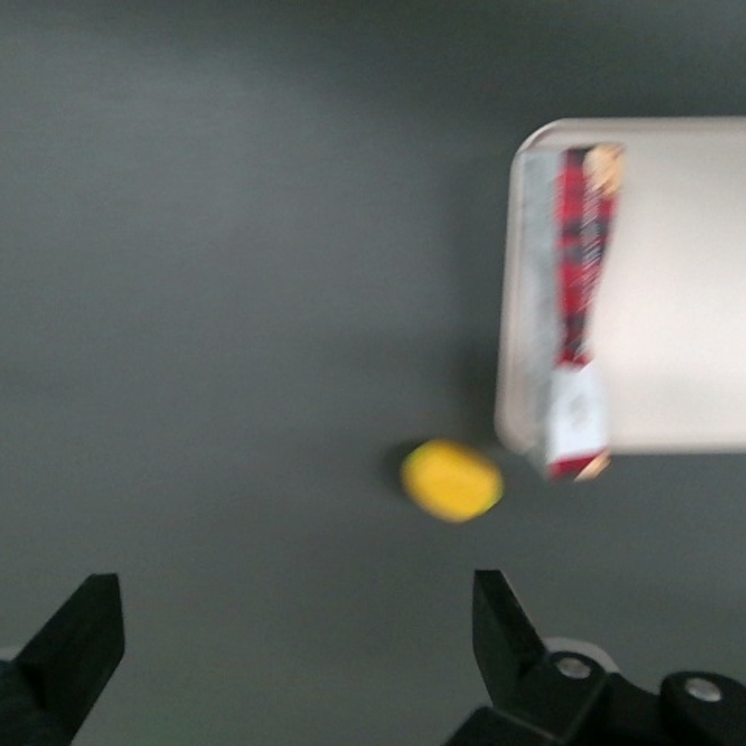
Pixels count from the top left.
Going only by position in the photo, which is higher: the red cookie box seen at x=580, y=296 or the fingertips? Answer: the red cookie box seen at x=580, y=296
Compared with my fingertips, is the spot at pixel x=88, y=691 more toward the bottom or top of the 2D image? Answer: bottom
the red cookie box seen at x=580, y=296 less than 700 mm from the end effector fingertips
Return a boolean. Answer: true
